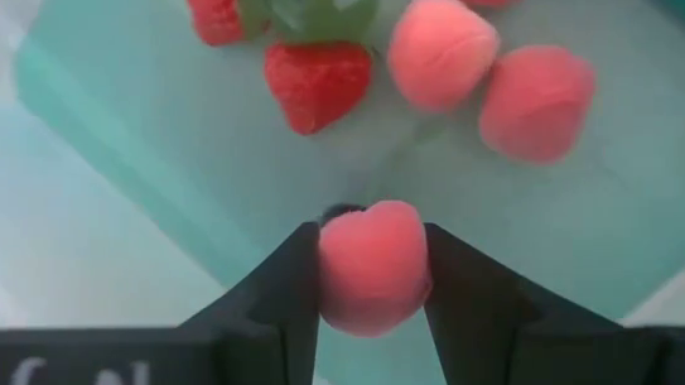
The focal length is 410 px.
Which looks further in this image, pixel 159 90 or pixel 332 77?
pixel 159 90

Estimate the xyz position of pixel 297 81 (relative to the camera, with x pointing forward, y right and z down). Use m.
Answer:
(0.124, -0.014, -0.034)

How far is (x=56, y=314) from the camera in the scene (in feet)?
0.60

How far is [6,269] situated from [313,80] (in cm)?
17.2

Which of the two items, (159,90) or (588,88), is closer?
(588,88)

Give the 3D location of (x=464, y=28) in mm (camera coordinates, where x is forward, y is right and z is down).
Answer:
(110, 33, -44)

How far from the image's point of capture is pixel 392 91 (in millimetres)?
141

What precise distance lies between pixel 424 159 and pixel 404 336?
2.63 inches

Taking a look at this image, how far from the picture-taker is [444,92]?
0.12 metres

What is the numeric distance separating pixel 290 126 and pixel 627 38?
0.11 metres

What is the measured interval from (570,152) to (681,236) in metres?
0.04

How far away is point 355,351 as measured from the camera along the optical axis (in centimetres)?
16.0

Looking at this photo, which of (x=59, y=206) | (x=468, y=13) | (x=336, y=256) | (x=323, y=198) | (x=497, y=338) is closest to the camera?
(x=497, y=338)

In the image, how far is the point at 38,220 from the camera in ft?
0.58

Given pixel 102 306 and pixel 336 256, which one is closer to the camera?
pixel 336 256

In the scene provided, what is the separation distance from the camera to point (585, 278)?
0.14 meters

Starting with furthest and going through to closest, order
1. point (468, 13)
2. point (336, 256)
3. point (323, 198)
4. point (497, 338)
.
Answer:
point (323, 198) > point (468, 13) > point (336, 256) > point (497, 338)

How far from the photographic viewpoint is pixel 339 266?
90mm

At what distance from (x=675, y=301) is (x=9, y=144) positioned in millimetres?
263

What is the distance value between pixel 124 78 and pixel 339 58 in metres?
0.09

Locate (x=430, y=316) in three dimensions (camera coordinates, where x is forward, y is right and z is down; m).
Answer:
(0.093, 0.020, 0.028)

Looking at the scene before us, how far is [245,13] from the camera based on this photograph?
122mm

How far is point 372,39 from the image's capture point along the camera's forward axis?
139 mm
